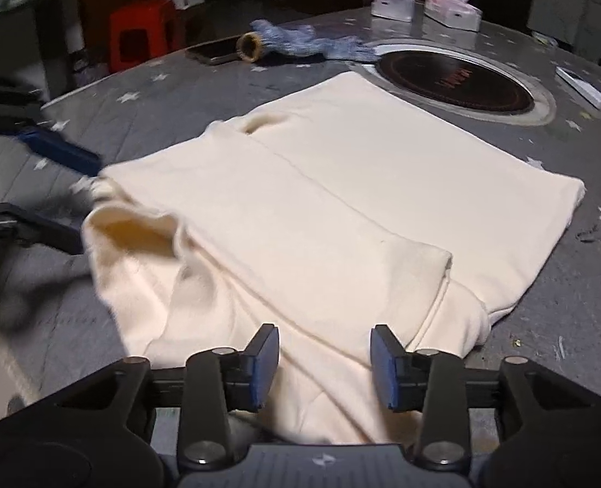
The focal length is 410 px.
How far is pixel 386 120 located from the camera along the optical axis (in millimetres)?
373

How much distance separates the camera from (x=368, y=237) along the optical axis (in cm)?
23.6

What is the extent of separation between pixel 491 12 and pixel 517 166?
4882 millimetres

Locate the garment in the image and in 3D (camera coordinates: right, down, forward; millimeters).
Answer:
[351, 207], at (32, -23, 257)

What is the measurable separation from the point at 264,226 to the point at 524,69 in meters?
0.640

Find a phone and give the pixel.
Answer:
[214,50]

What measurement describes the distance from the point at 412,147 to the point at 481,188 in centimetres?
7.4

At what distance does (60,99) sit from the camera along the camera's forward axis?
43.1 cm

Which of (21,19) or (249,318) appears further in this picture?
(21,19)

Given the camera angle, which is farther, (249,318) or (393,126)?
(393,126)

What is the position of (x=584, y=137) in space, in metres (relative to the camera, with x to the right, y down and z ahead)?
(0.364, -0.136, 0.416)

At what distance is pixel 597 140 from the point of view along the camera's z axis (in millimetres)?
418

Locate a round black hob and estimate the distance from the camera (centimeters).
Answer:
(454, 81), 51.5 centimeters

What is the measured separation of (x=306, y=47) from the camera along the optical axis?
49.8 cm

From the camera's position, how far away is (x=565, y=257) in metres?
0.257

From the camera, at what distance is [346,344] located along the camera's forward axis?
166 millimetres

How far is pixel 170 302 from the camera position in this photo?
17.7 centimetres

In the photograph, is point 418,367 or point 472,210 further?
point 472,210

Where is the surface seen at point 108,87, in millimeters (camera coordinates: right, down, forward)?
(-248, -198, 450)

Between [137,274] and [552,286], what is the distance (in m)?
0.257

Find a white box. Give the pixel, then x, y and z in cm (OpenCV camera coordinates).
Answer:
[585, 86], at (50.0, -27.7, 54.5)
